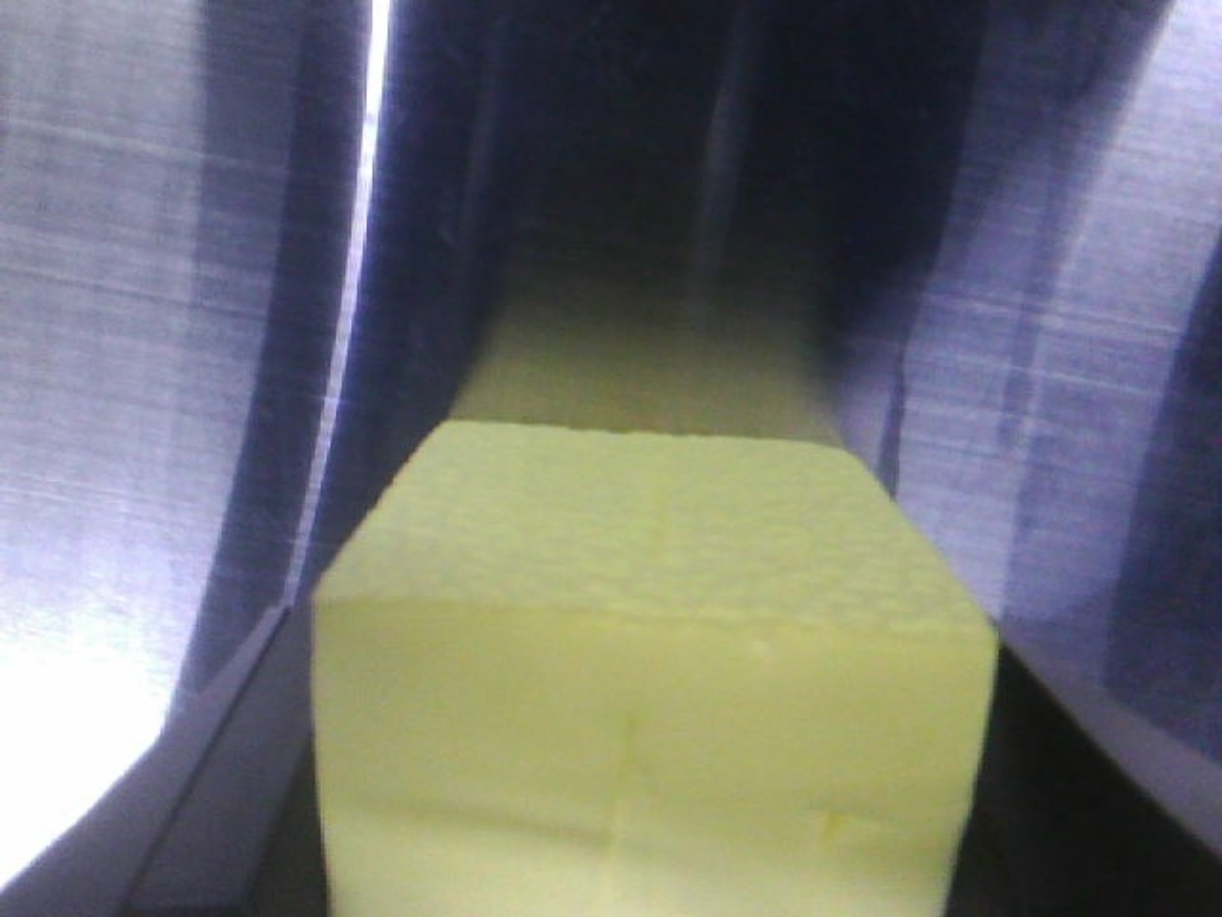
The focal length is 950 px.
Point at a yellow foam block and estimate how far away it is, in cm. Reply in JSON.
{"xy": [638, 673], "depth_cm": 7.1}
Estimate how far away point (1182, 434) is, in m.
0.135
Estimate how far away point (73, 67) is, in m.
0.132
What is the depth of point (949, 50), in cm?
12.4
